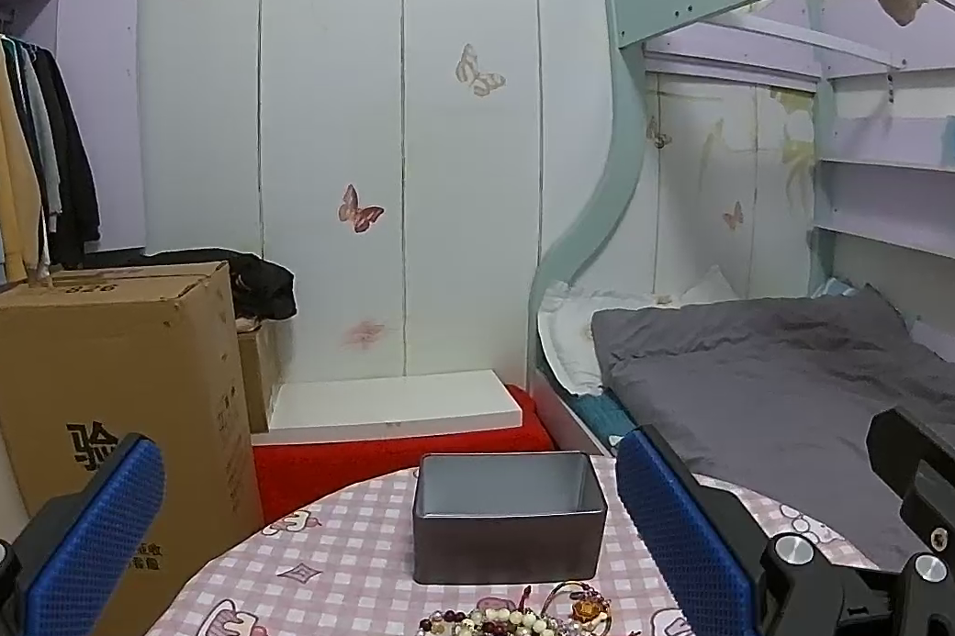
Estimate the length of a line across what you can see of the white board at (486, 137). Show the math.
Real span ≈ 38.7 cm
Opposite edges: (404, 137), (539, 137)
Span in pixels = 539 − 404 = 135 px
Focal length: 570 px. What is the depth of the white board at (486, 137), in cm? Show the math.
Depth = focal length × real span ÷ span in pixels = 570 × 38.7 ÷ 135 = 163.4 cm
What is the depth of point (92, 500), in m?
0.08
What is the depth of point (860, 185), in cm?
142.3
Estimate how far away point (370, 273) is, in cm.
160.1
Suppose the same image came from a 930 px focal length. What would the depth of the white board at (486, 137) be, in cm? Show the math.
Depth = focal length × real span ÷ span in pixels = 930 × 38.7 ÷ 135 = 266.6 cm
